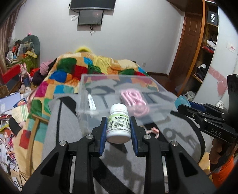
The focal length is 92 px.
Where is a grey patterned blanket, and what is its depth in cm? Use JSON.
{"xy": [183, 136], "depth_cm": 20.4}
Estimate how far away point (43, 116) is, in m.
0.32
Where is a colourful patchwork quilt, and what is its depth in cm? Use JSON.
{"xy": [71, 70], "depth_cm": 58.6}
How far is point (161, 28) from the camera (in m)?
1.45
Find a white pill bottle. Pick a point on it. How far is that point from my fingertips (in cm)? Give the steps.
Where the fingertips would meet: pixel (118, 120), depth ~ 13.1 cm
White pill bottle: pixel (118, 125), depth ~ 9.5 cm
Ahead = object depth - fingertip depth = 9.5 - 13.1 = -3.6 cm
Right of the fingertips ~ 0.0 cm
Down from the fingertips ~ -0.4 cm
Distance = sqrt(ahead**2 + right**2 + down**2) = sqrt((-3.6)**2 + 0.0**2 + (-0.4)**2) = 3.6 cm
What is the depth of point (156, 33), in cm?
152.4
